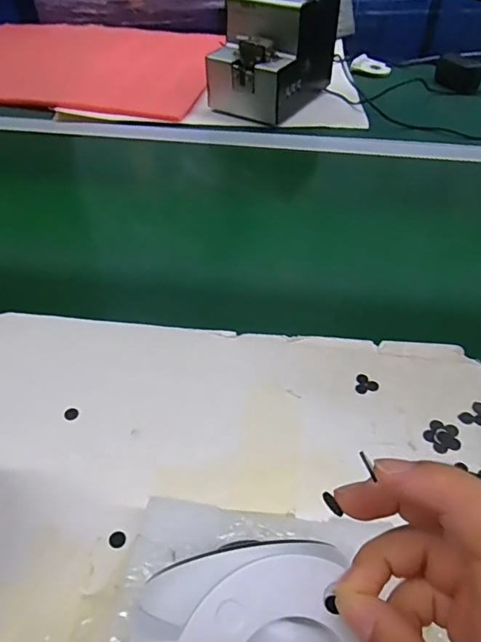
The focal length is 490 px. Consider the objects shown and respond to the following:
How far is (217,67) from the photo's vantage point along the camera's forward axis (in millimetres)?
741

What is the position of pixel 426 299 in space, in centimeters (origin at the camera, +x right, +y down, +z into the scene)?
(45.8, -5.2, 120.0)

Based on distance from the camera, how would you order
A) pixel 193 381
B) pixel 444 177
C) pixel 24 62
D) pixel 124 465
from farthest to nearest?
pixel 444 177 > pixel 24 62 > pixel 193 381 > pixel 124 465

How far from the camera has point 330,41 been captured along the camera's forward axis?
0.777 m

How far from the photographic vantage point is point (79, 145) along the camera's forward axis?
1.056 m

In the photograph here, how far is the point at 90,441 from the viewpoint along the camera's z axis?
35.9cm

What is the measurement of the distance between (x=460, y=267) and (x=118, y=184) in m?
0.829

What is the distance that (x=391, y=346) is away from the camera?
419mm

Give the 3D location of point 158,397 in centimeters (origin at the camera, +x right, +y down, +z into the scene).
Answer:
(-6.4, 6.0, 37.7)

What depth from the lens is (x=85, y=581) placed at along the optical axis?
0.287 m

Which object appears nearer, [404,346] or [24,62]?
[404,346]

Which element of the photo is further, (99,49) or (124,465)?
(99,49)

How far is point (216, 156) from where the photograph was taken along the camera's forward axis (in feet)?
3.798

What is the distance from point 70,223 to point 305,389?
920 mm

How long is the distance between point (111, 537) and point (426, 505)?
0.772ft

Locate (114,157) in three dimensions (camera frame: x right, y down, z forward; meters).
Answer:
(-0.283, -0.366, 1.103)

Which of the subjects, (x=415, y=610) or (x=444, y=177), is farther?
(x=444, y=177)

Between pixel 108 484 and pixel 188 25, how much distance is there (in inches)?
40.56

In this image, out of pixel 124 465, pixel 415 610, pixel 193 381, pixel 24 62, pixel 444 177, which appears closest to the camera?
pixel 415 610

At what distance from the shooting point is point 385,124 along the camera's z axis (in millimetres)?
741

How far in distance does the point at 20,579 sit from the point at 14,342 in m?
0.196

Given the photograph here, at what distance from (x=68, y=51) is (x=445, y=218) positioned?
917 millimetres

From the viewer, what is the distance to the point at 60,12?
3.455ft
